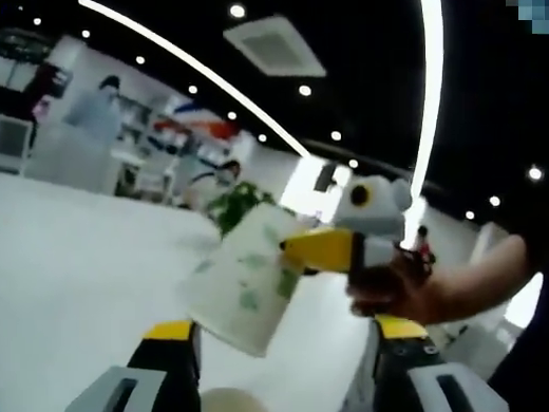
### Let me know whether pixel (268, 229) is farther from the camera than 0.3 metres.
No

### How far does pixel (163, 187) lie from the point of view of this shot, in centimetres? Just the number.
269.8

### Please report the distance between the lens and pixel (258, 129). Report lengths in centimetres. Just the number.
626.9

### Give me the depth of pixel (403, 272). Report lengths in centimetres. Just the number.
17.9

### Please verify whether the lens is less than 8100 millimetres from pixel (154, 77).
Yes

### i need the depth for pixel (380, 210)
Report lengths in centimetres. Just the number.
21.1

